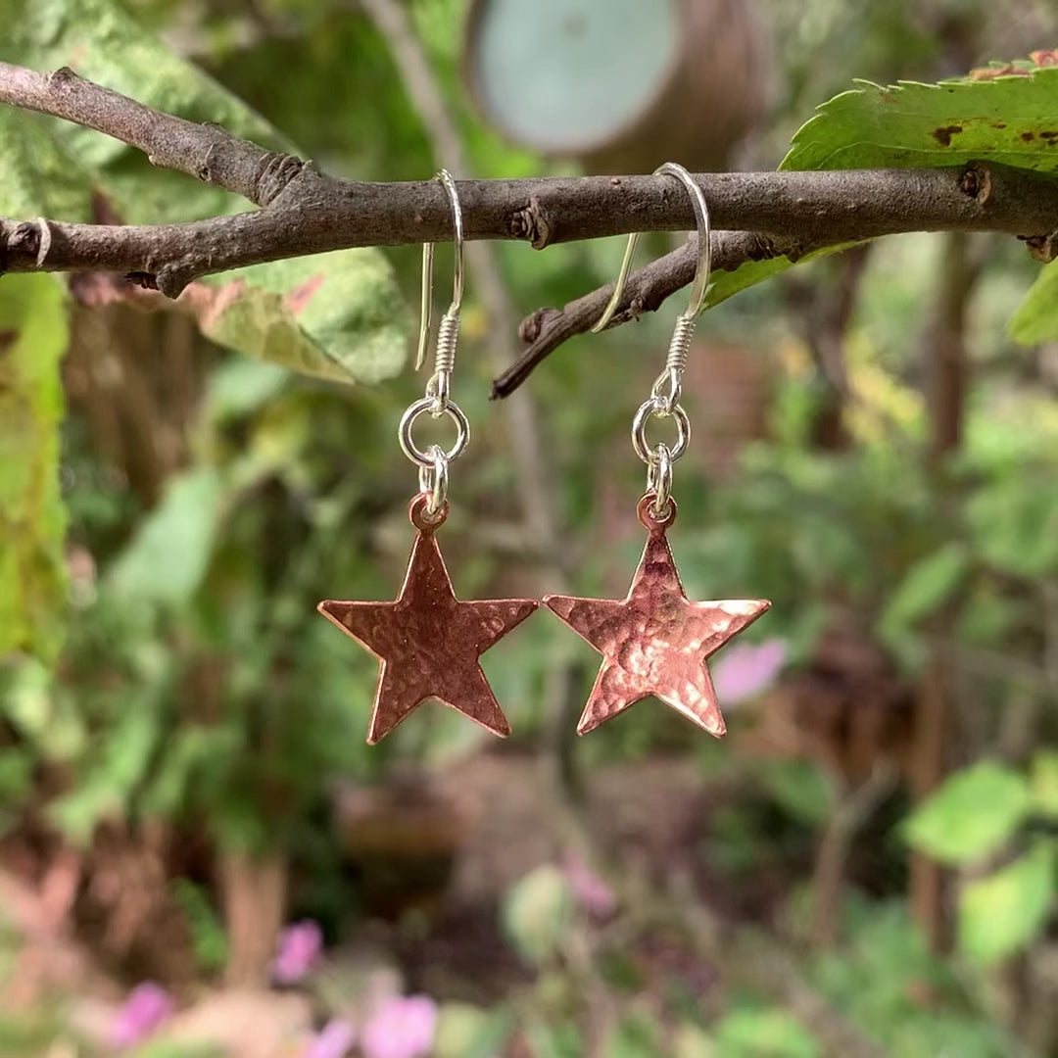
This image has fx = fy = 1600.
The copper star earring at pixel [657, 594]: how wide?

2.0 centimetres.

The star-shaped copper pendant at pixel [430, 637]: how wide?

1.8 centimetres.

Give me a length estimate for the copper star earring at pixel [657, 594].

4.7 centimetres.

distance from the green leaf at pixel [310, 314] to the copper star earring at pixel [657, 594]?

3.9 centimetres.

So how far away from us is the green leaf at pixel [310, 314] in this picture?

13.9 centimetres.

